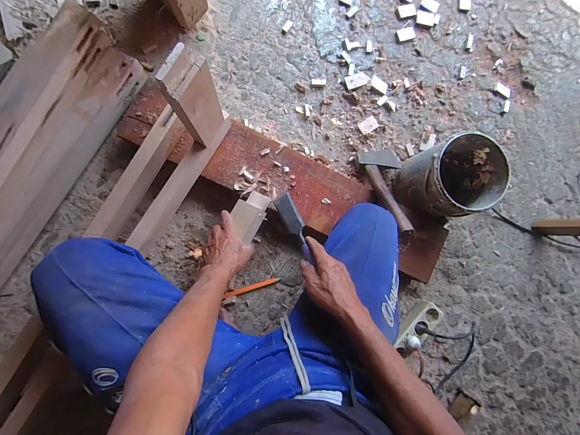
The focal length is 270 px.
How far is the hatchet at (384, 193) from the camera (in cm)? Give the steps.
Opposite edges: (360, 152), (413, 232)
Actual size ≈ 24.0 cm
Apparent size = sqrt((413 - 360)^2 + (232 - 152)^2) = 96 px
Distance = focal length * actual size / apparent size = 270 * 24.0 / 96 = 67.5 cm
